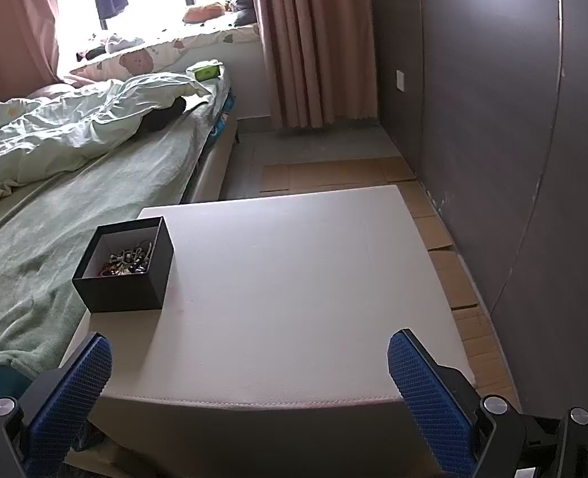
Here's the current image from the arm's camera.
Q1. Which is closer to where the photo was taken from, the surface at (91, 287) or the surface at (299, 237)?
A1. surface at (91, 287)

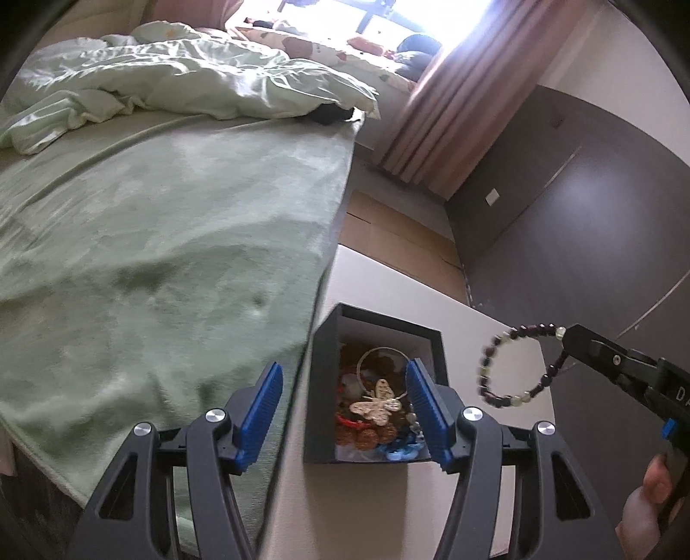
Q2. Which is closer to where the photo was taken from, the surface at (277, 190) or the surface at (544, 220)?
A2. surface at (277, 190)

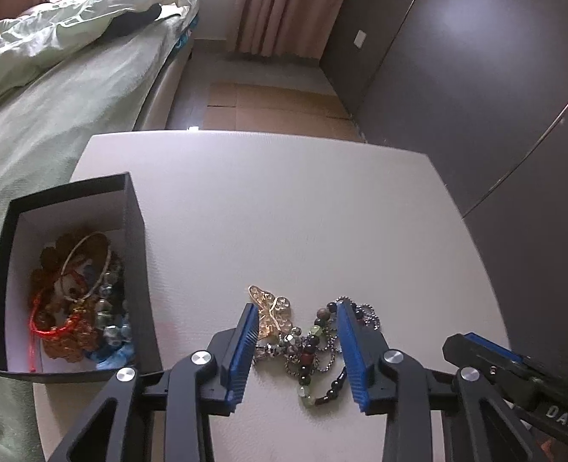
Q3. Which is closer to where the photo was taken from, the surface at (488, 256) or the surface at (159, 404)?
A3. surface at (159, 404)

